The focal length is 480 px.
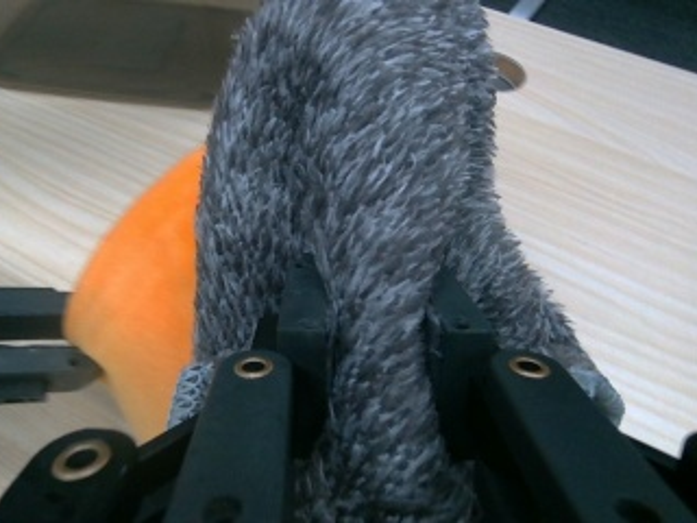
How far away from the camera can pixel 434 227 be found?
8.3 centimetres

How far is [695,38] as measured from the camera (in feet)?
5.26

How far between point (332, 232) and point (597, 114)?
0.32 m

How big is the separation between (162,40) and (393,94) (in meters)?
0.27

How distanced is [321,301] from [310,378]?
0.01m

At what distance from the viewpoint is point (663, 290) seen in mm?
257

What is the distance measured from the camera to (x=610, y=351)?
23.3cm

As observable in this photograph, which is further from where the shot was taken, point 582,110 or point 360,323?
point 582,110

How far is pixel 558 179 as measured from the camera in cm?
29.6

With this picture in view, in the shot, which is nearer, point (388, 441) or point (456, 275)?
point (388, 441)

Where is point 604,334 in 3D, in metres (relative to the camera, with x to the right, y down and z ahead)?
(0.126, 0.036, 0.239)

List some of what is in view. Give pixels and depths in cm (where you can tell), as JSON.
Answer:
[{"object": "orange toy", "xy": [140, 271]}, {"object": "grey cloth", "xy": [353, 140], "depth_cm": 8.5}]

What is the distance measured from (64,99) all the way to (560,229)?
319mm

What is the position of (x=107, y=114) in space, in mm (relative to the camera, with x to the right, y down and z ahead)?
(-154, -94, 293)

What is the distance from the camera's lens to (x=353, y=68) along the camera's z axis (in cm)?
8.7

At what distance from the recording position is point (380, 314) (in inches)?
3.11

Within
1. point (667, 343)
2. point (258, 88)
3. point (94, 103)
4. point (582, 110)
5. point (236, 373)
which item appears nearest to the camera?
point (236, 373)

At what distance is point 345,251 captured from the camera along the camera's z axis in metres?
0.08
